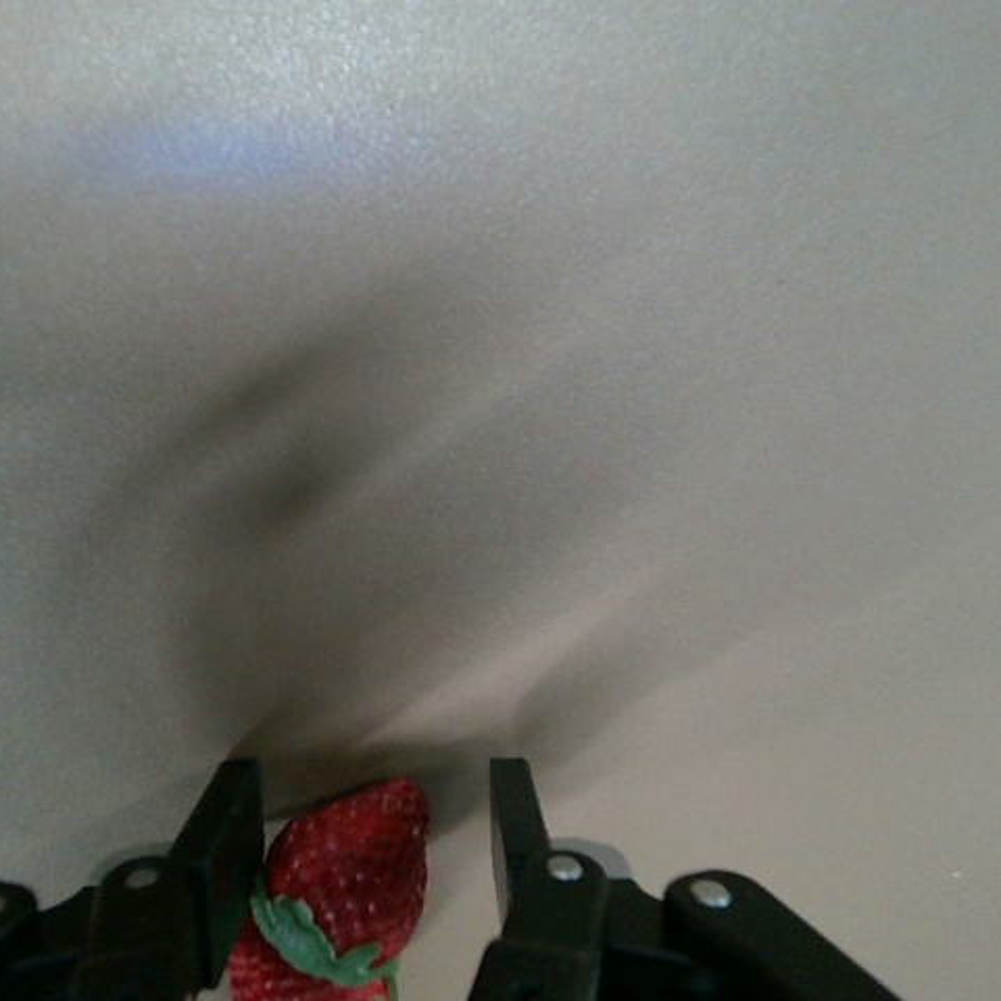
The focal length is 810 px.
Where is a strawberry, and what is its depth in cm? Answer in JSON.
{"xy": [363, 866], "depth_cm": 14.7}
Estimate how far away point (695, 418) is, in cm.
14.7
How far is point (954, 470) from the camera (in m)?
0.162
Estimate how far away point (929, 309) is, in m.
0.148
